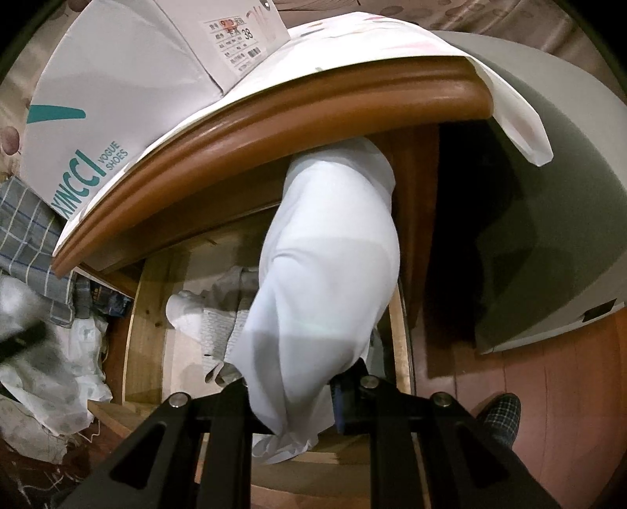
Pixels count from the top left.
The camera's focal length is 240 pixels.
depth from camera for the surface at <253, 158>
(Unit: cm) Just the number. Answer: 9.0
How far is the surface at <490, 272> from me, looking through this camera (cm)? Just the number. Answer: 24.6
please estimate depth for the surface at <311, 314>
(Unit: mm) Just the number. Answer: 76
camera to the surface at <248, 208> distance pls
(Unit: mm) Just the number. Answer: 160
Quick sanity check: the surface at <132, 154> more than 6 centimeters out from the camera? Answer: yes
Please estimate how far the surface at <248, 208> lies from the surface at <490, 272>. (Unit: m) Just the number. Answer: 0.291
